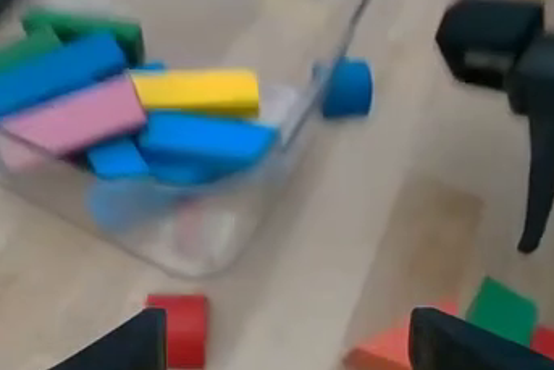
What left-right shift would put the TCP in line with the small green block at (73, 25)? Roughly is fine. Answer in a sentence.
=> The arm's lateral step to align the jaws with the small green block at (73, 25) is 112 mm to the left.
How far must the end effector travel sideways and vertically to aim directly at the blue block at (88, 60)? Roughly is fine. Answer in a sentence.
=> The end effector points straight at the blue block at (88, 60) after shifting 97 mm to the left and 55 mm up.
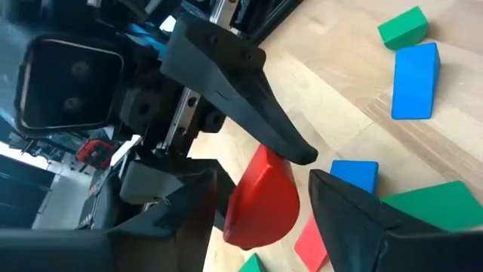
What left-right shift would put the TCP in line with the green block at (403, 31)? Roughly is fine. Answer in a sentence.
=> The arm's lateral step to align the jaws with the green block at (403, 31) is 145 mm to the right.
How far must the end effector travel sideways and vertically to aim directly at the blue block at (416, 71)? Roughly is fine. Answer in a sentence.
=> The end effector points straight at the blue block at (416, 71) after shifting 141 mm to the right and 38 mm up.
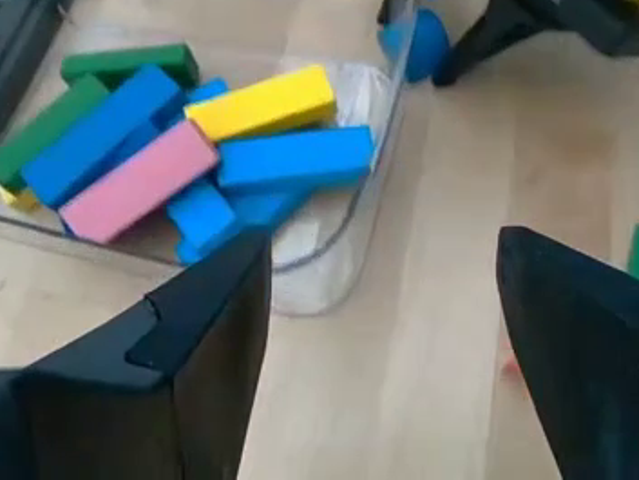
What left-right shift would put the TCP in line with the blue block at (66, 169)? Roughly is fine. Answer in a sentence.
=> The arm's lateral step to align the jaws with the blue block at (66, 169) is 144 mm to the left.
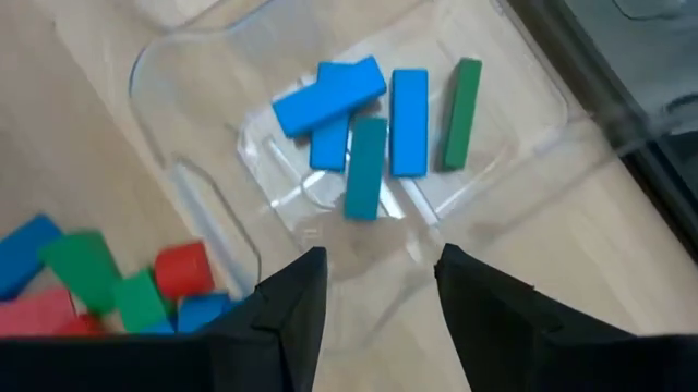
What left-right shift would put the TCP in line with the green block at (79, 257)? Roughly is fine. Answer in a sentence.
=> The arm's lateral step to align the jaws with the green block at (79, 257) is 202 mm to the left.
